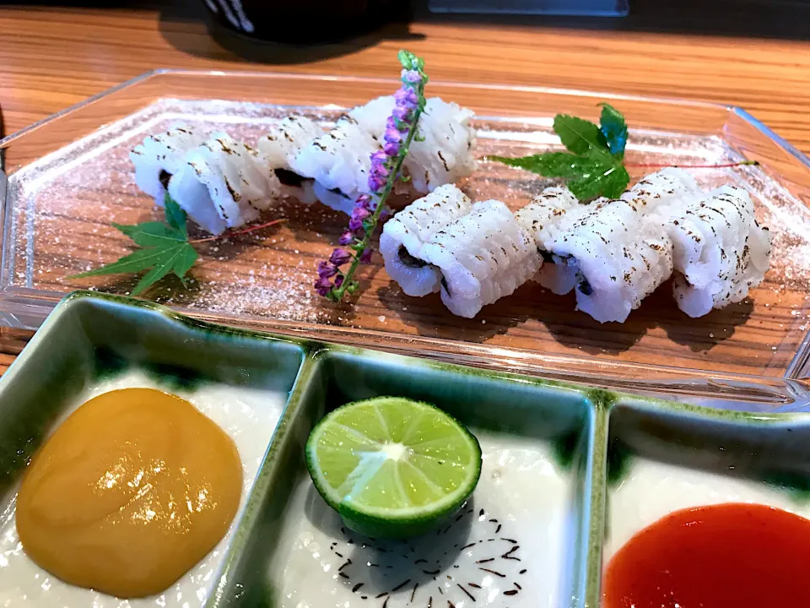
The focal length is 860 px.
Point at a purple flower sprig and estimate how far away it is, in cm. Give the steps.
Location: (377, 184)
Opposite edges: (332, 299), (423, 61)
Apparent span = √((423 - 332)² + (299 - 61)²) = 255 px
Real span ≈ 7.8 cm
Distance from the camera = focal length × real span / apparent span = 860 × 7.8 / 255 = 26.3 cm
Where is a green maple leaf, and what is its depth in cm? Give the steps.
Location: (584, 156)
Opposite edges: (491, 160), (623, 151)
Apparent span = √((623 - 491)² + (160 - 151)²) = 132 px
Real span ≈ 4.5 cm
Distance from the camera = focal length × real span / apparent span = 860 × 4.5 / 132 = 29.3 cm
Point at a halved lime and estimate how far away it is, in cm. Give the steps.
Location: (392, 464)
Opposite edges: (306, 456), (480, 473)
Apparent span = √((480 - 306)² + (473 - 456)²) = 175 px
Real span ≈ 4.1 cm
Distance from the camera = focal length × real span / apparent span = 860 × 4.1 / 175 = 20.1 cm
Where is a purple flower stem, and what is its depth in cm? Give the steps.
Location: (387, 187)
Opposite edges: (338, 301), (423, 63)
Apparent span = √((423 - 338)² + (301 - 63)²) = 253 px
Real span ≈ 7.7 cm
Distance from the camera = focal length × real span / apparent span = 860 × 7.7 / 253 = 26.2 cm
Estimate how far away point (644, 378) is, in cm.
23.6
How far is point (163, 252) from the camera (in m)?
0.27
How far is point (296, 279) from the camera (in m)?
0.28
